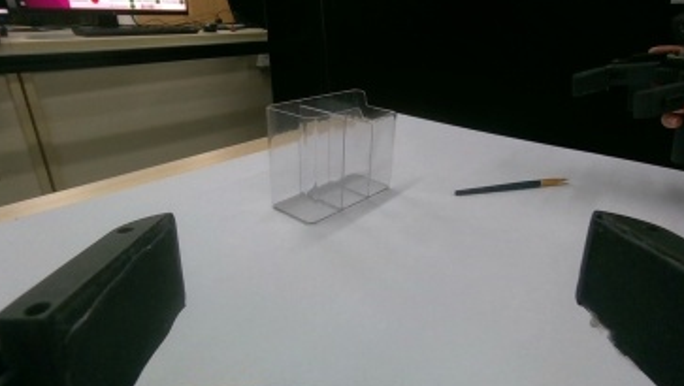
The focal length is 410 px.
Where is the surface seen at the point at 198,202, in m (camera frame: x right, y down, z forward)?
(-0.145, 0.010, 0.414)

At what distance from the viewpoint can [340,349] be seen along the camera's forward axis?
9.44 inches

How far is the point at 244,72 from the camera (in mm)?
1874

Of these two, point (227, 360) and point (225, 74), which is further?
point (225, 74)

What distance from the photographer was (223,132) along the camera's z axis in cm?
186.6

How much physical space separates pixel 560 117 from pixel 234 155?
69.2cm

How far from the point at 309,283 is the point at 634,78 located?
0.384 meters

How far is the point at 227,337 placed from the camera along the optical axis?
245 mm

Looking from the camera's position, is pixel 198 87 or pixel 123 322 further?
pixel 198 87

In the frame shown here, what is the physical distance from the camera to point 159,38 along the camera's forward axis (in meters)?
1.432

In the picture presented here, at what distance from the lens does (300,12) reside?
1388 millimetres

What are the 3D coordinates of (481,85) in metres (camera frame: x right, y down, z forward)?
(0.340, -0.262, 1.002)

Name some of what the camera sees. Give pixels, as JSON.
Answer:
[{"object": "clear plastic compartment box", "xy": [330, 153]}]

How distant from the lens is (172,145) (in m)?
1.685

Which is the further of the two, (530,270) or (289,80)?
(289,80)

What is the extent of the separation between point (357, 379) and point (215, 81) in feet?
5.719

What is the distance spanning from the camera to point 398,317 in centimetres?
26.7

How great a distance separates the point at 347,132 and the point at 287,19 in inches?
46.24
